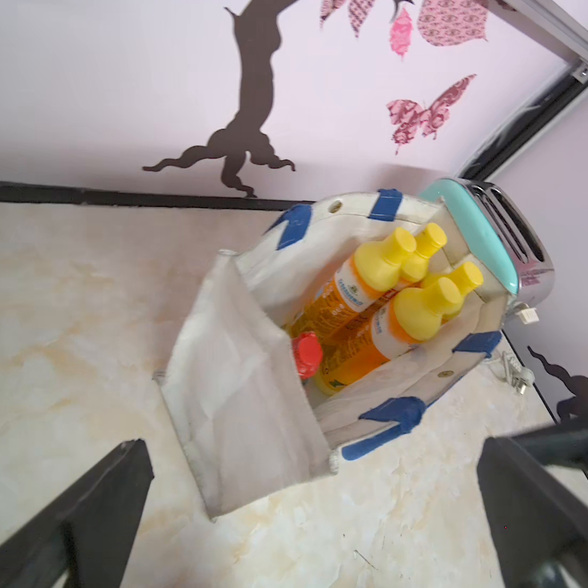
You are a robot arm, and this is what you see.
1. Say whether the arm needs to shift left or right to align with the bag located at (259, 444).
Left.
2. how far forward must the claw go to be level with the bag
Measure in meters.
About 0.120 m.
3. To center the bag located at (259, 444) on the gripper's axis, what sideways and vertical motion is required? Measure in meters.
Left 0.039 m, then down 0.150 m.
